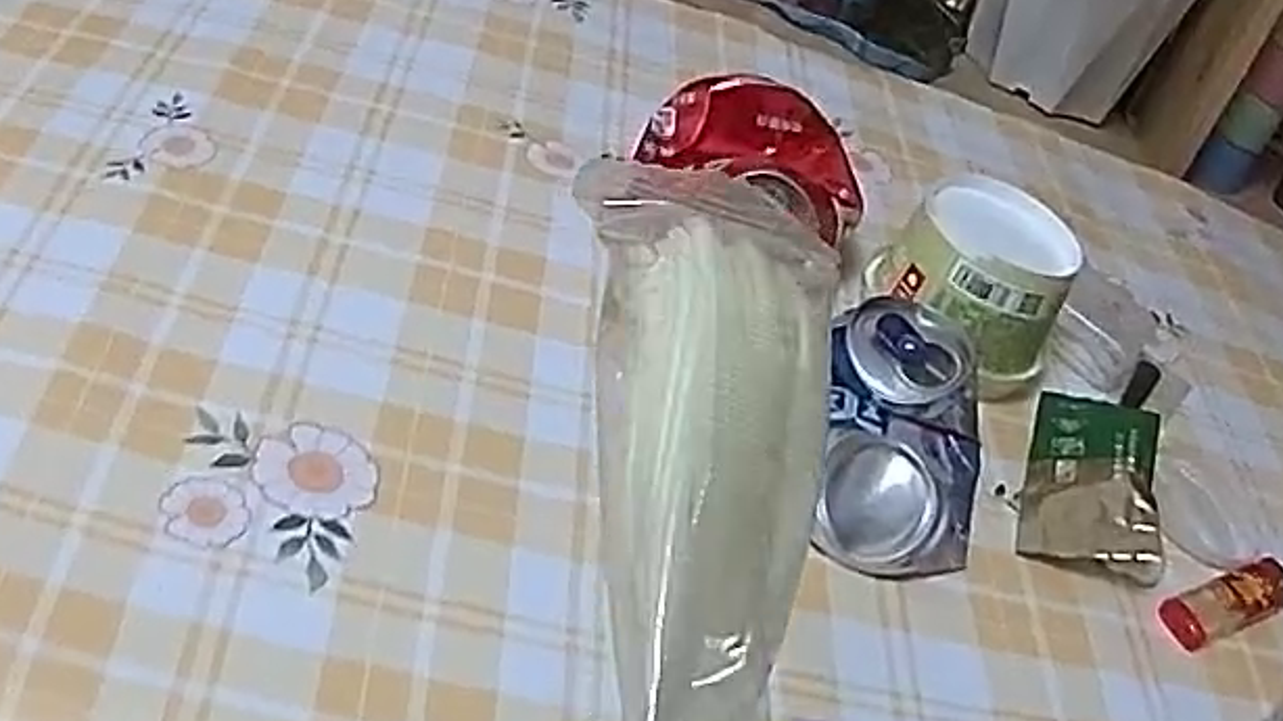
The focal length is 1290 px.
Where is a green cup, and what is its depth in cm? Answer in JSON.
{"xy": [987, 276], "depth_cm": 50.2}
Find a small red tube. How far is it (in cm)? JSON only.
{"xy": [1231, 600], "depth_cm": 48.7}
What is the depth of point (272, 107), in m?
0.52
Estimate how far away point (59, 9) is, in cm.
52.0
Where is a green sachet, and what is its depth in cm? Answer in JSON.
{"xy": [1091, 475], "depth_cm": 48.7}
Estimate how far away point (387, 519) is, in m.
0.38
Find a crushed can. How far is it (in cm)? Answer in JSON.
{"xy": [903, 444], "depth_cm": 47.1}
